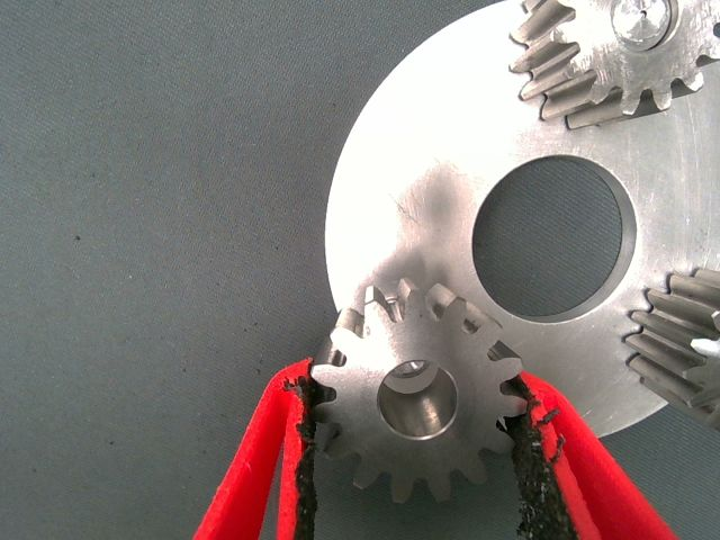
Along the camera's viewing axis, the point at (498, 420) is 85 millimetres out.
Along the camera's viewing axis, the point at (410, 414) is 90 millimetres out.
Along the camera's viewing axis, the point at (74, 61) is 125 millimetres out.
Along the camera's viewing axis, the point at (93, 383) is 144 millimetres out.
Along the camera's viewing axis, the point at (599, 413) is 145 millimetres out.
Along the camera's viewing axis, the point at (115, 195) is 132 millimetres out.
